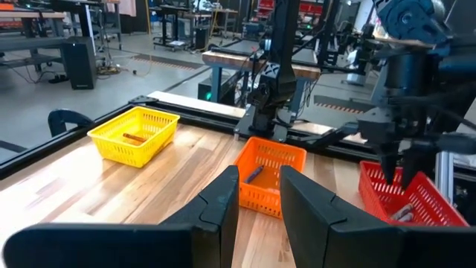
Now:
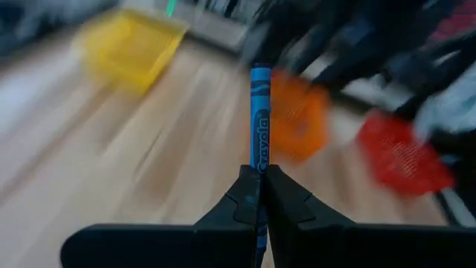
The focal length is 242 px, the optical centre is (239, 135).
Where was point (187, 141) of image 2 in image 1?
[167, 204]
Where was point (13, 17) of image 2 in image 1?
[60, 126]
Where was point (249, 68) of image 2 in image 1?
[241, 134]
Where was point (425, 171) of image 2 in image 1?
[442, 215]
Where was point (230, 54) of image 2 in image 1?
[226, 126]
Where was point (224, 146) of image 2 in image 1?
hidden
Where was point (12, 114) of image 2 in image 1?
[34, 194]
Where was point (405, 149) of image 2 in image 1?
[418, 192]
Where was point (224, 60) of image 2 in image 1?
[222, 132]
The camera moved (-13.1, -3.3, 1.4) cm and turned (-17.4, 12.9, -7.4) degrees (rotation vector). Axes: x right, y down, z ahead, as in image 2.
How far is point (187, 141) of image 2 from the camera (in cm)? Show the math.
Match in image 1: (167, 204)
Lens distortion: small
Without the rotation = (167, 204) rotated by (17.4, -12.9, 7.4) degrees = (102, 118)
Parallax in x = 102 − 187 = -85 px
Pixels from centre = 102 − 239 = -137 px
Depth = (focal length × move right − pixels from centre × move ahead) / parallax = (242 × (-13.1) − (-137) × 1.4) / (-85) = (-3170.2 − (-191.8)) / (-85) = -2978.4 / (-85) = 35.0 cm
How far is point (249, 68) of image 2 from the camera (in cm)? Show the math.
Match in image 1: (241, 134)
Lens distortion: small
Without the rotation = (241, 134) rotated by (17.4, -12.9, 7.4) degrees = (189, 54)
Parallax in x = 189 − 249 = -60 px
Pixels from centre = 189 − 239 = -50 px
Depth = (focal length × move right − pixels from centre × move ahead) / parallax = (242 × (-13.1) − (-50) × 1.4) / (-60) = (-3170.2 − (-70)) / (-60) = -3100.2 / (-60) = 51.7 cm
